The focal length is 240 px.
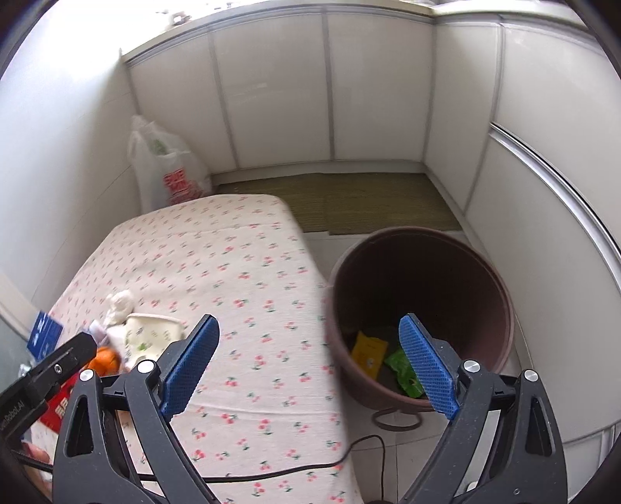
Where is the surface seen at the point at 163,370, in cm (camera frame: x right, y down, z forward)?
(-5.1, 4.1, 6.5)

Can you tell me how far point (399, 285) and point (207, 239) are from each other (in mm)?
353

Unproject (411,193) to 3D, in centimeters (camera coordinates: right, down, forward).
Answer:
(40.7, -24.3, 88.5)

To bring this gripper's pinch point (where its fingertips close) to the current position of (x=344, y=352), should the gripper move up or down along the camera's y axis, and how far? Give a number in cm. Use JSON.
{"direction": "down", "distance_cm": 6.2}

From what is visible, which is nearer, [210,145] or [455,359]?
[455,359]

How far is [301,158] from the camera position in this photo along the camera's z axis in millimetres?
932

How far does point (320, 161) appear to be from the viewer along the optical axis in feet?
3.106

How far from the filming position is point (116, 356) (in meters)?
0.244

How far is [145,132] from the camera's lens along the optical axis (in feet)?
2.125

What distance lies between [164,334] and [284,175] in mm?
883

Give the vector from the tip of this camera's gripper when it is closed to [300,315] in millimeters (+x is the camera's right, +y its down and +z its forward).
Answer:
(-14, 40, 163)

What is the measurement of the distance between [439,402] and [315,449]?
0.618 feet

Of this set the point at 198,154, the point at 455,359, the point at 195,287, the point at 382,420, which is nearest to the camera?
the point at 455,359

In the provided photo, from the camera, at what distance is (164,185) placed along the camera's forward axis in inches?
29.61

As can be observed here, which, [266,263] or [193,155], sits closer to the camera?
[266,263]

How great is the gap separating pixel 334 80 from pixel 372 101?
6.43 inches

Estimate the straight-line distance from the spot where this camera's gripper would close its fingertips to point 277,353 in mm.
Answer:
156

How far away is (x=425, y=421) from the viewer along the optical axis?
1.187 ft

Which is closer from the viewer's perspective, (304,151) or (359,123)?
(359,123)

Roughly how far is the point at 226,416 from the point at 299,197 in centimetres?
80.5

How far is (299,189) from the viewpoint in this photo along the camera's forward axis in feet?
3.110

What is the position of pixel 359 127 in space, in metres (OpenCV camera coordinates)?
(0.189, -0.490, 0.821)

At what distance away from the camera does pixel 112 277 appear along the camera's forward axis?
14.07 inches

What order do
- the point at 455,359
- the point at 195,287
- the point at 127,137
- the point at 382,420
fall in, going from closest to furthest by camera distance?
1. the point at 455,359
2. the point at 195,287
3. the point at 382,420
4. the point at 127,137

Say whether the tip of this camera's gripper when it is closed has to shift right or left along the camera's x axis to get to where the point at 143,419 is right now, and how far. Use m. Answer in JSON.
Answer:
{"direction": "left", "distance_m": 0.047}

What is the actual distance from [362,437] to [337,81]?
1.024m

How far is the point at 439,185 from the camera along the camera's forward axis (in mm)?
859
